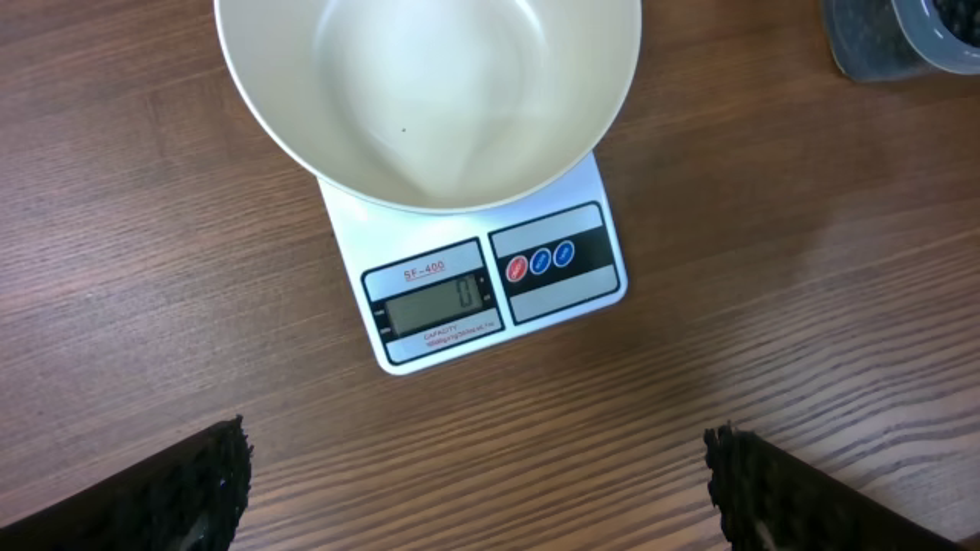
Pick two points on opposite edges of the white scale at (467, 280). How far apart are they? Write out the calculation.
Physical size: about 15.0 cm
Opposite edges: (351, 282), (607, 202)
Size in pixels = sqrt((607 - 351)^2 + (282 - 202)^2) = 268 px
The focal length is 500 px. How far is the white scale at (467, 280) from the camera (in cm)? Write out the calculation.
Depth = focal length * physical size / size in pixels = 500 * 15.0 / 268 = 28.0 cm
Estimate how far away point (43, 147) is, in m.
0.27
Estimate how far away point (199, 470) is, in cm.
8.0
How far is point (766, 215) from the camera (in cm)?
32.5
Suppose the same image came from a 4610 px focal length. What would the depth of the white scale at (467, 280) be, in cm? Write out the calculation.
Depth = focal length * physical size / size in pixels = 4610 * 15.0 / 268 = 258.0 cm
